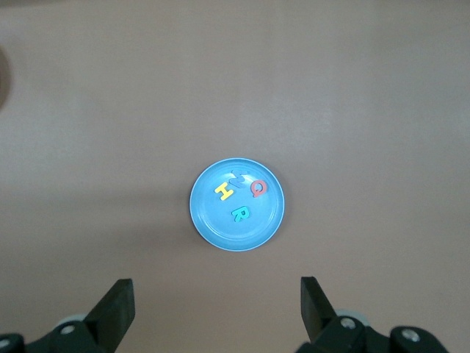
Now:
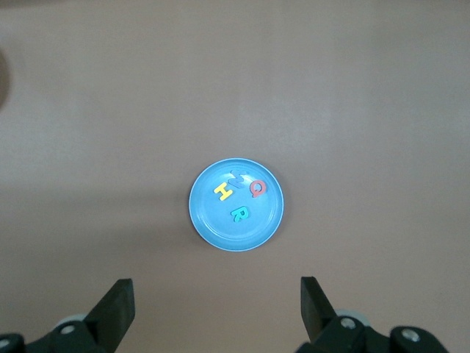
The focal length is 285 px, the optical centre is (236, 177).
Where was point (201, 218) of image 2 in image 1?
[202, 218]
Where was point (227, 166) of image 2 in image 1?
[228, 166]
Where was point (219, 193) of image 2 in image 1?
[220, 192]
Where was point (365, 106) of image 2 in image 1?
[366, 106]
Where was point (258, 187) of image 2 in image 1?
[258, 187]
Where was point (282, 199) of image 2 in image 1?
[283, 199]
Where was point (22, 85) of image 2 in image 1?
[23, 84]
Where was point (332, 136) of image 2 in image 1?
[333, 136]
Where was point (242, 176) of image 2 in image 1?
[243, 176]
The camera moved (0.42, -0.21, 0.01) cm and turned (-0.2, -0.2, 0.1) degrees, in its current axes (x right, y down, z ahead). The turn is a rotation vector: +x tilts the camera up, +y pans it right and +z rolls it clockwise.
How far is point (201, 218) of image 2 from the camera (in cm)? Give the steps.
Same point in image 1: (202, 218)
Lens distortion: small
Without the rotation = (202, 218) rotated by (0.2, 0.2, -0.1) degrees = (203, 217)
Parallax in x = 203 - 201 = 2 px, too small to triangulate
Estimated depth ~ 61.0 cm
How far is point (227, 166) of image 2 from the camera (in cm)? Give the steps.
Same point in image 1: (228, 166)
Lens distortion: small
Without the rotation = (228, 166) rotated by (0.2, 0.2, -0.1) degrees = (229, 165)
Parallax in x = 229 - 227 = 2 px, too small to triangulate
Estimated depth ~ 60.4 cm
